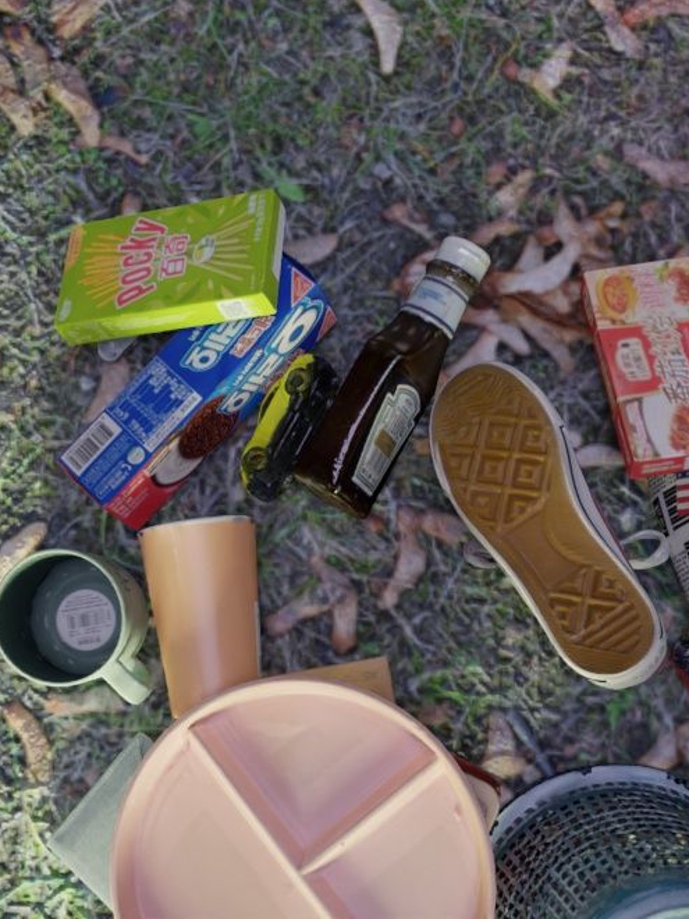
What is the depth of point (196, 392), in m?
0.83
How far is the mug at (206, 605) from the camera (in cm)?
82.9
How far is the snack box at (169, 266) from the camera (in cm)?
85.6
